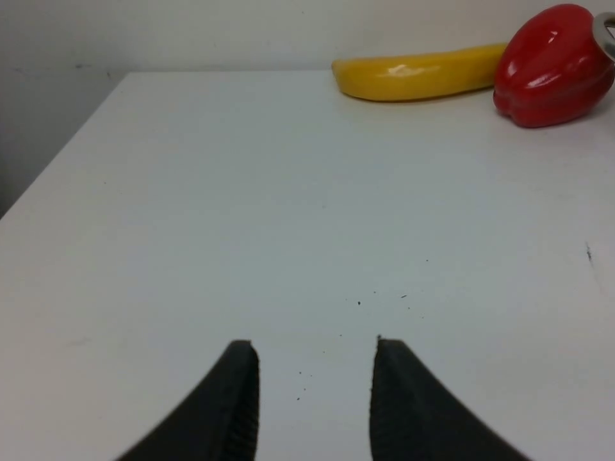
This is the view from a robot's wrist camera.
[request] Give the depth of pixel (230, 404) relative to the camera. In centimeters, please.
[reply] 9 cm
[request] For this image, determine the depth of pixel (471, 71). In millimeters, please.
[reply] 482 mm
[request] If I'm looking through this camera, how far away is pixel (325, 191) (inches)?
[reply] 16 in
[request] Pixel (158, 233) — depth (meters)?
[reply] 0.37 m
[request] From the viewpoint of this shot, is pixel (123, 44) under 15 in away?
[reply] Nope
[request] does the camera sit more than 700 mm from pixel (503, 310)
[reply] Nope
